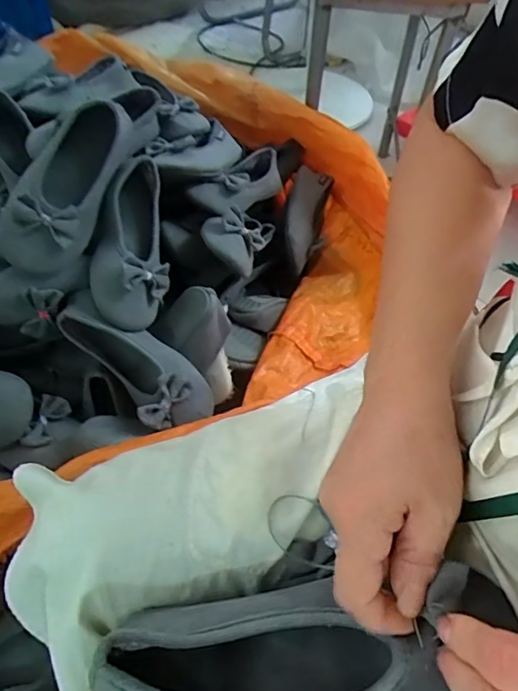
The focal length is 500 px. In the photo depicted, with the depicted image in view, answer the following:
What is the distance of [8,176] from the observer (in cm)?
67.4

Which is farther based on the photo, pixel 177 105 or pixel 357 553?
pixel 177 105

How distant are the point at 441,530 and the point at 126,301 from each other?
470 mm

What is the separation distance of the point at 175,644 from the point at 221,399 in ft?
1.456

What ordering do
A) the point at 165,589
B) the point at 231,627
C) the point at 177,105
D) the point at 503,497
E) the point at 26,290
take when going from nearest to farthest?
the point at 503,497
the point at 231,627
the point at 165,589
the point at 26,290
the point at 177,105

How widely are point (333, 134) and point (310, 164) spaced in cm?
16.6

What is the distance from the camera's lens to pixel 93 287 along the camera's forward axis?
64.7cm

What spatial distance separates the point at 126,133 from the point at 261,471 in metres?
0.532

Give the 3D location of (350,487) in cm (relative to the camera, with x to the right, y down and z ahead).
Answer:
(4.7, 7.3, 25.8)

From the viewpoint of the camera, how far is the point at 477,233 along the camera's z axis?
12.24 inches

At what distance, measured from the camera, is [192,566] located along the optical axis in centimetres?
32.2

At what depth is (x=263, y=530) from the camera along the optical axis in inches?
12.94

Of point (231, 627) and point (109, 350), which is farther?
point (109, 350)

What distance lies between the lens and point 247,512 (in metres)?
0.331

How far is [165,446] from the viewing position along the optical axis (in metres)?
0.379

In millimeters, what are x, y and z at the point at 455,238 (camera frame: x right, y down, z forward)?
(118, -64, 303)

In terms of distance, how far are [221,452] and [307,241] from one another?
1.980 feet

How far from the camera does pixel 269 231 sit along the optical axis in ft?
3.013

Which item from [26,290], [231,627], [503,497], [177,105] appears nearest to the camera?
[503,497]

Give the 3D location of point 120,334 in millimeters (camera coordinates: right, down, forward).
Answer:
(-174, -14, 636)

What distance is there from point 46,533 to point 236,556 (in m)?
0.127

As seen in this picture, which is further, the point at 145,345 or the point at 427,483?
the point at 145,345

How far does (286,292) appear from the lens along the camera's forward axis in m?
0.987
